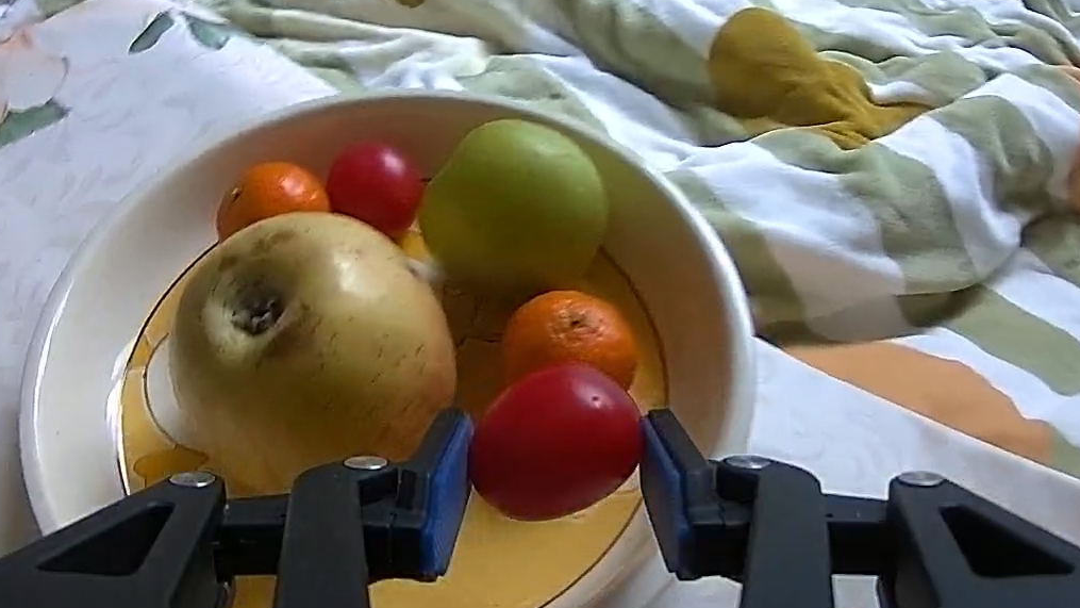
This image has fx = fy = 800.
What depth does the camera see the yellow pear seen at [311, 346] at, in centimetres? 15.6
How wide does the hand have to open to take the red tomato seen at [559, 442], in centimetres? 3.0
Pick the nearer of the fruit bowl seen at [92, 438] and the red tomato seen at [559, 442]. red tomato
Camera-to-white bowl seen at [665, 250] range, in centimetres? 22.1
